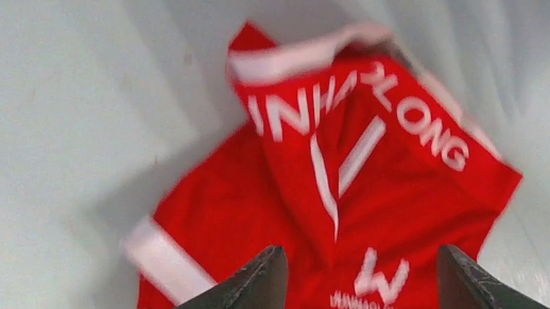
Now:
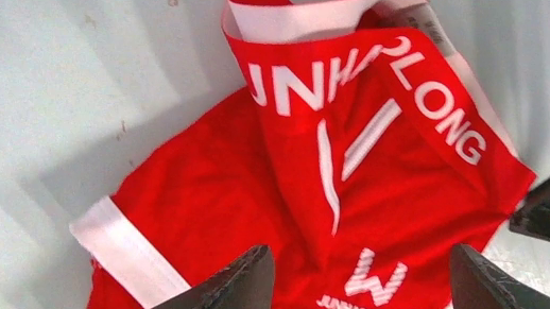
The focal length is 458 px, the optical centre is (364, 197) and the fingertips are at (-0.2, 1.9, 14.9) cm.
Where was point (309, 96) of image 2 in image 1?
[297, 120]
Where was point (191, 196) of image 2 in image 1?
[214, 213]
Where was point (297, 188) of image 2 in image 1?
[299, 200]
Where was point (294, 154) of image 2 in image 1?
[292, 171]
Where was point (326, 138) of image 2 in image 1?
[320, 156]
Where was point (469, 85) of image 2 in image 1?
[445, 100]
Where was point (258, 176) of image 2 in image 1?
[267, 193]
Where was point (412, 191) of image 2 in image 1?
[405, 196]
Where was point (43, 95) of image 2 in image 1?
[95, 141]
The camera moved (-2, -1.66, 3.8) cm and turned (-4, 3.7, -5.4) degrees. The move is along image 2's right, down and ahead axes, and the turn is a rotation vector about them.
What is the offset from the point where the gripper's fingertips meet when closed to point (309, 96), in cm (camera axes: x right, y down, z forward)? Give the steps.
Match in image 1: (297, 120)
Lens distortion: small
Without the rotation = (297, 120) rotated by (4, -3.7, 5.4) degrees = (275, 78)
Parallax in x = 275 - 309 = -34 px
Pixels from centre = 275 - 364 = -89 px
Depth = (focal length · move right - pixels from centre · move ahead) / parallax = (458 · (-2) - (-89) · 3.8) / (-34) = (-916 - (-338.2)) / (-34) = -577.8 / (-34) = 17.0 cm
Right of the camera = (x - centre x) · depth / focal length = (309 - 364) · 17.0 / 458 = -2.0 cm
Down from the camera = (y - centre y) · depth / focal length = (96 - 197) · 17.0 / 458 = -3.7 cm
From the fingertips = (right, down, depth) - fingertips = (-2.0, -3.7, 17.0) - (-0.2, 1.9, 14.9) = (-1.8, -5.6, 2.1) cm
Between the fingers? no
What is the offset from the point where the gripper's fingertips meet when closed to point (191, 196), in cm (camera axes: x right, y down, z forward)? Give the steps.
Match in image 1: (214, 213)
Lens distortion: small
Without the rotation = (214, 213) rotated by (4, -3.7, 5.4) degrees = (181, 165)
Parallax in y = 165 - 196 = -31 px
Pixels from centre = 165 - 197 = -32 px
Depth = (focal length · move down - pixels from centre · move ahead) / parallax = (458 · (-1.66) - (-32) · 3.8) / (-31) = (-760.28 - (-121.6)) / (-31) = -638.68 / (-31) = 20.6 cm
Right of the camera = (x - centre x) · depth / focal length = (191 - 364) · 20.6 / 458 = -7.8 cm
Down from the camera = (y - centre y) · depth / focal length = (196 - 197) · 20.6 / 458 = 0.0 cm
From the fingertips = (right, down, depth) - fingertips = (-7.8, 0.0, 20.6) - (-0.2, 1.9, 14.9) = (-7.6, -1.9, 5.7) cm
Between the fingers? no
